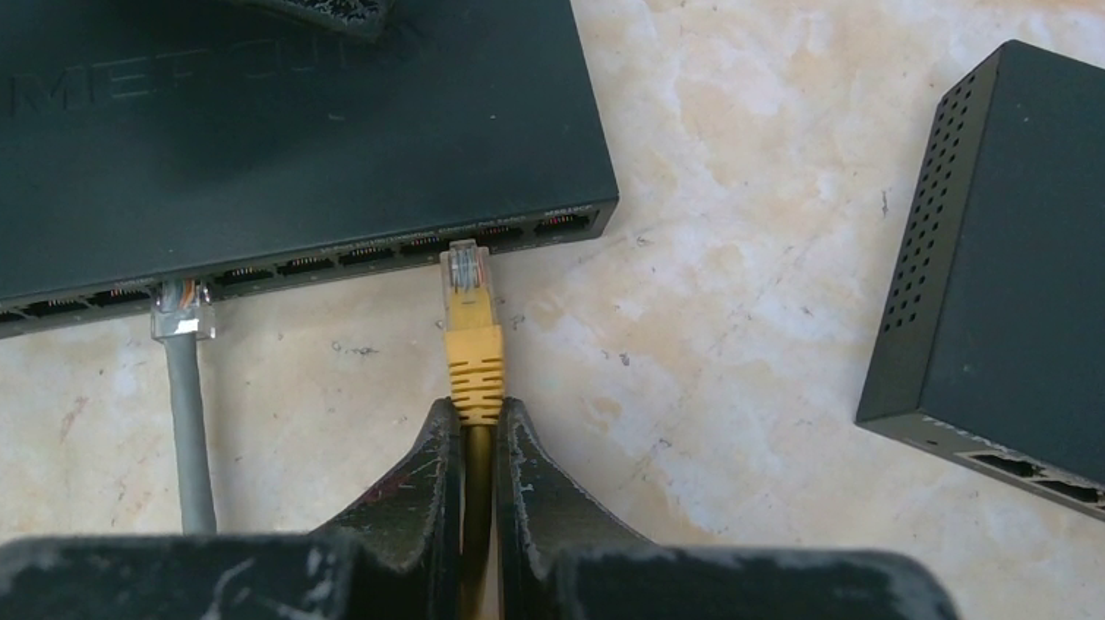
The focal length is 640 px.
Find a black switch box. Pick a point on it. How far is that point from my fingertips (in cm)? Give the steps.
Where the fingertips would meet: at (485, 413), depth ≈ 14.9 cm
Black switch box: at (995, 369), depth ≈ 13.2 cm
Forward = object depth − fingertip depth = 13.2 − 14.9 = -1.7 cm
Right of the fingertips ≈ 10.8 cm
Down from the fingertips ≈ -1.1 cm
Straight-line distance = √(forward² + right² + down²) = √((-1.7)² + 10.8² + (-1.1)²) = 11.0 cm
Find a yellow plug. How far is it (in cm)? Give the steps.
Pixel: (473, 329)
Edge pixels: (470, 241), (482, 592)
Apparent span = √((482 − 470)² + (592 − 241)²) = 351 px
Physical span ≈ 7.8 cm
Distance = focal length × physical span / apparent span = 640 × 7.8 / 351 = 14.2 cm
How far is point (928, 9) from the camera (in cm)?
18.6
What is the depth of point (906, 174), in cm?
17.2
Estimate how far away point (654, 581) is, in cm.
3.2
